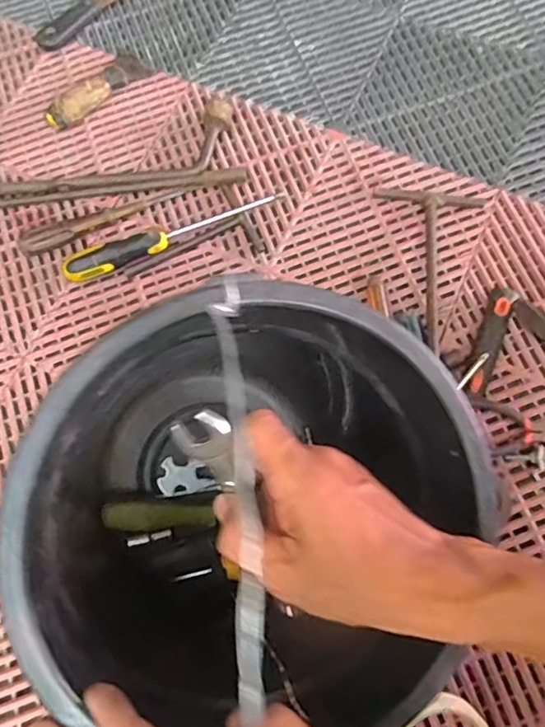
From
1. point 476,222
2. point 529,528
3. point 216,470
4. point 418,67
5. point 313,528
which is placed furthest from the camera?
point 418,67

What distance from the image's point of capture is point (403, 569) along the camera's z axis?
0.28 m

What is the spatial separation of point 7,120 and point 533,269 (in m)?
0.67

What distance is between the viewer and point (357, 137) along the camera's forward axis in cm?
67.6

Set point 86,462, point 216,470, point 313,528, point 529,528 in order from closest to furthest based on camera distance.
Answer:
point 313,528 → point 216,470 → point 86,462 → point 529,528

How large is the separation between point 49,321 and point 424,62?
562 mm

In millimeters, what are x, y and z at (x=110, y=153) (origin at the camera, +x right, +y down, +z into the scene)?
(-197, -255, 686)

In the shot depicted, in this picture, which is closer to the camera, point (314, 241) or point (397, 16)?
point (314, 241)

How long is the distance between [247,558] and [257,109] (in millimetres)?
639

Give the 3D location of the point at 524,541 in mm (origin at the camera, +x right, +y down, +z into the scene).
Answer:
(237, 167, 530)

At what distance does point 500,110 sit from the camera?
27.13 inches

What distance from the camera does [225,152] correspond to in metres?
0.68

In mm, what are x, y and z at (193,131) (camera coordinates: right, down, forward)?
(-97, -285, 692)

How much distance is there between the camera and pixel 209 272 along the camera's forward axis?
0.63 m

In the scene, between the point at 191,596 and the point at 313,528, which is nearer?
the point at 313,528

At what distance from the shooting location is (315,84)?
2.323 feet

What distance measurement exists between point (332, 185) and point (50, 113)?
0.35 meters

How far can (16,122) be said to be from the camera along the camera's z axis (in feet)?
2.35

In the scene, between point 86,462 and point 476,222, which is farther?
point 476,222

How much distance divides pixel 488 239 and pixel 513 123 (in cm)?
16.8

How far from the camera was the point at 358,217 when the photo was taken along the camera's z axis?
0.64m

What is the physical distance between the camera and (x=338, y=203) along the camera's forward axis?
65.0 cm

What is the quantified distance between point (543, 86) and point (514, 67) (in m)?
0.04
